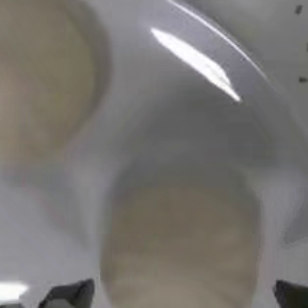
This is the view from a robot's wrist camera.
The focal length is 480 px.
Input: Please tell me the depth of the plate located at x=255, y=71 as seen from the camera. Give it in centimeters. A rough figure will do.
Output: About 26 centimeters
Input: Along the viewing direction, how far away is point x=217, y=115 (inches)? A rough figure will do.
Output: About 10 inches
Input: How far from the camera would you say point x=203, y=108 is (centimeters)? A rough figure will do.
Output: About 26 centimeters
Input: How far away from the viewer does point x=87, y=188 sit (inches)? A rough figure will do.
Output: About 10 inches
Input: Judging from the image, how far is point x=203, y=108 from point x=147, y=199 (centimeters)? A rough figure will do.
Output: About 6 centimeters
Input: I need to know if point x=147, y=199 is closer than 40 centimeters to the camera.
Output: Yes
